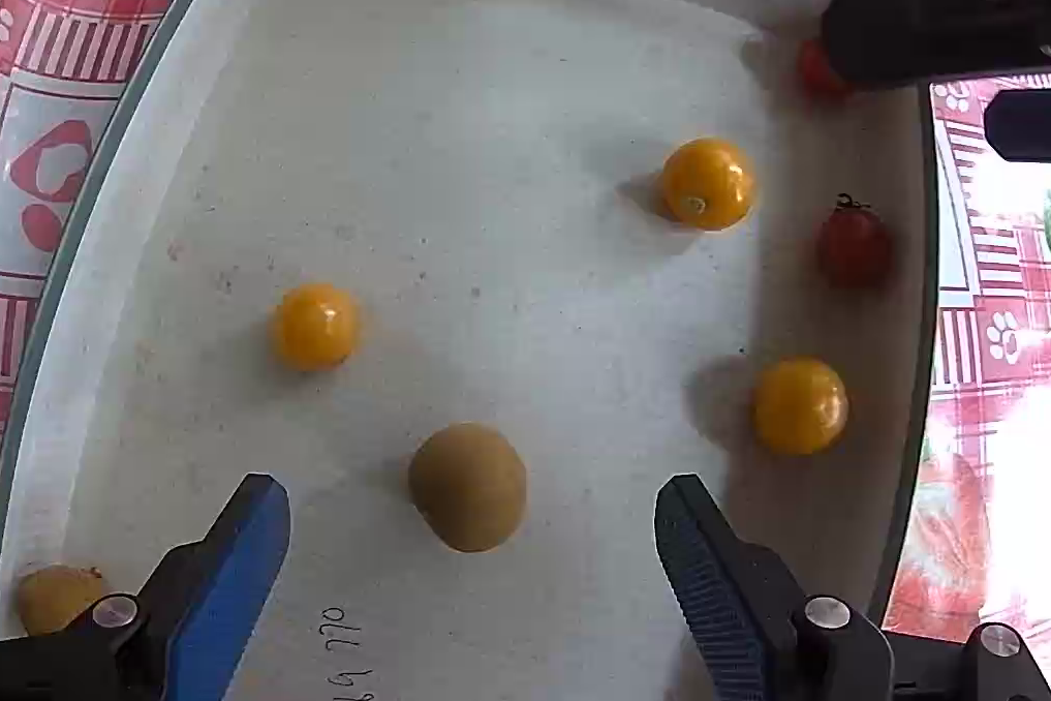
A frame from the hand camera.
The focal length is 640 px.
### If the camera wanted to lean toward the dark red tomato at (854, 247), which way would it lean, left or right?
right

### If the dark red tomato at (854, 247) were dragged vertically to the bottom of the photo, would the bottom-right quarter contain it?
yes

